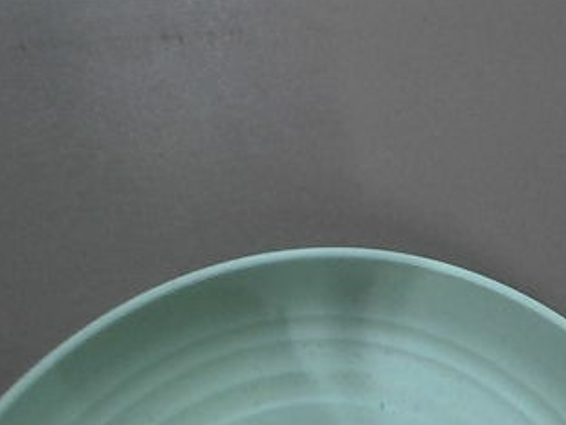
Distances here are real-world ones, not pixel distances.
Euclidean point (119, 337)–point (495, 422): 4 in.
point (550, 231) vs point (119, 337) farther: Point (550, 231).
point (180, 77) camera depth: 10 in.
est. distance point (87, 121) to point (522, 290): 6 in.
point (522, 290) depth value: 10 in.
